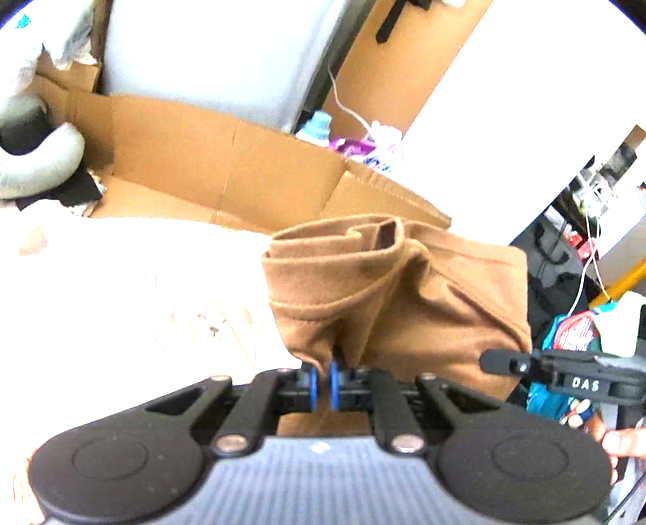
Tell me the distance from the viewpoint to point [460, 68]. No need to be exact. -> 516 millimetres
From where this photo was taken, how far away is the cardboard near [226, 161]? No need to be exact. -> 528 millimetres
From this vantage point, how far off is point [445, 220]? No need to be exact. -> 540 millimetres
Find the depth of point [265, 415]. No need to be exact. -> 71 millimetres
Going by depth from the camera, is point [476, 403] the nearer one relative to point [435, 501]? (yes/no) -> no
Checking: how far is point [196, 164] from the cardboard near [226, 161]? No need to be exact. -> 72 millimetres
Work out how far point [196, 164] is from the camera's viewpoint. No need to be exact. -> 536 millimetres
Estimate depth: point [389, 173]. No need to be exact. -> 555 millimetres
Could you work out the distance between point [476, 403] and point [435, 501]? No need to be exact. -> 42 millimetres
